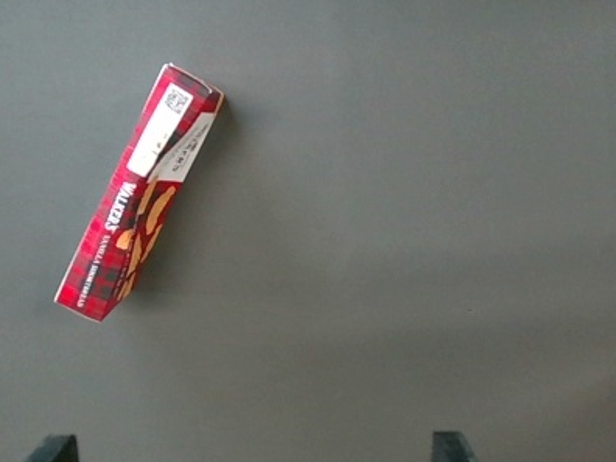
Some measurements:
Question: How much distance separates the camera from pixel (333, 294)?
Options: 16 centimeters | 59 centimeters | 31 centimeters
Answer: 59 centimeters

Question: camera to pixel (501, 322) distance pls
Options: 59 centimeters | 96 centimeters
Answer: 59 centimeters

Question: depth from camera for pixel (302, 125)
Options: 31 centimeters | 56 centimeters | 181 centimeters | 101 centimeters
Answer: 56 centimeters

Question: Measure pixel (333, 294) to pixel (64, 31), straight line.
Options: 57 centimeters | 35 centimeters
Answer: 35 centimeters

